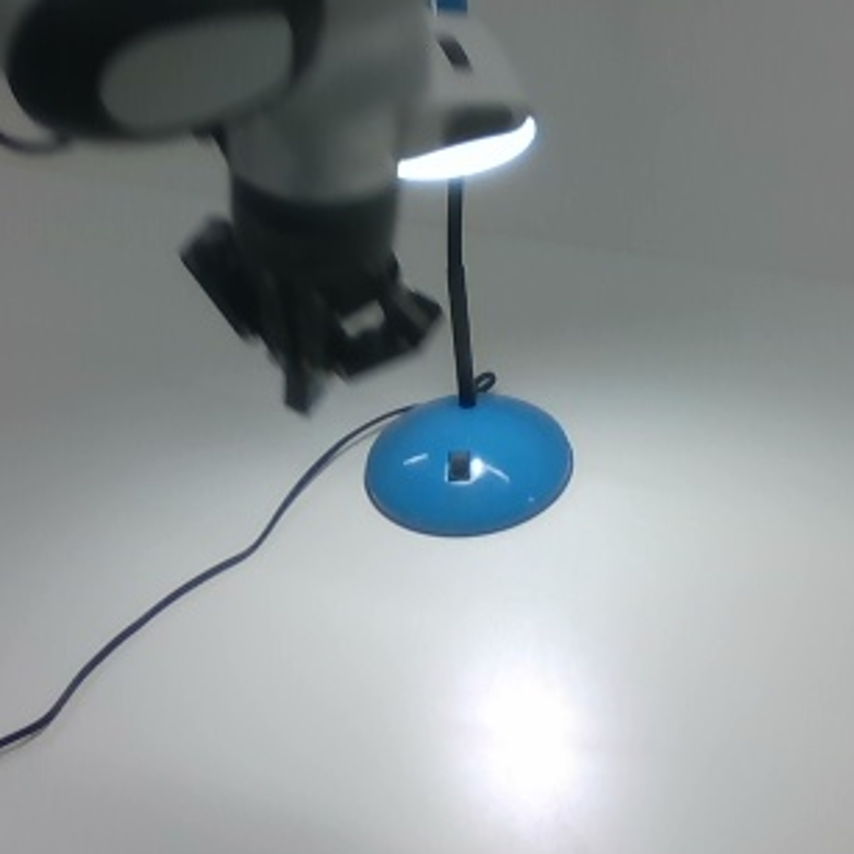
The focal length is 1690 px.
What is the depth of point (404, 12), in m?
0.627
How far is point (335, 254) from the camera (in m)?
0.714
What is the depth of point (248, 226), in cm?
71.5
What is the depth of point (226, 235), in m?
0.768
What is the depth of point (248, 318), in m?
0.801
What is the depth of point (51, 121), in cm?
58.3
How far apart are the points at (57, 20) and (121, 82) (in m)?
0.030
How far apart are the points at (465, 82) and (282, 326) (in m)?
0.162
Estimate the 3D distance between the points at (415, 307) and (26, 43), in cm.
26.0
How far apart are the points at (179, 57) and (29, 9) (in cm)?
5.2
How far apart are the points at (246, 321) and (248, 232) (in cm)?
9.4
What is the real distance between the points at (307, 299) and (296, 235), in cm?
5.9
